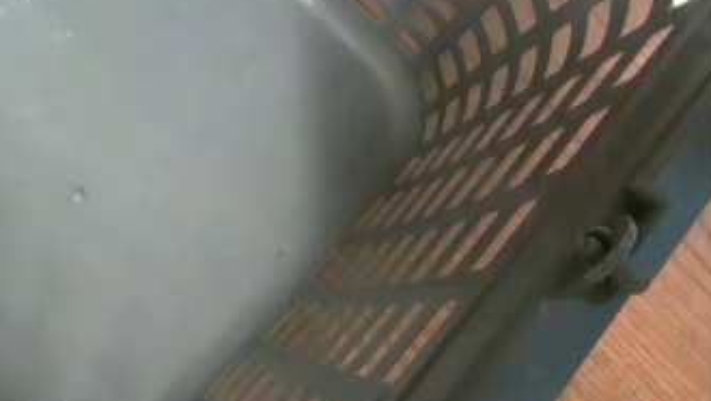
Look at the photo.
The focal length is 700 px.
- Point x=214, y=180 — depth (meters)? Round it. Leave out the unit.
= 0.38
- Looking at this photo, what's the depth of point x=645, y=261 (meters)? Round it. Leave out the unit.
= 0.14
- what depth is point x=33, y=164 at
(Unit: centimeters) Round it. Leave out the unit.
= 35
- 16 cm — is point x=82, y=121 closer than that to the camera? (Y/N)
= N
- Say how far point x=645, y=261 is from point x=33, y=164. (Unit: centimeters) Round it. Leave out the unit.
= 31
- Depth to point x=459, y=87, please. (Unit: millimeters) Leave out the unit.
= 378
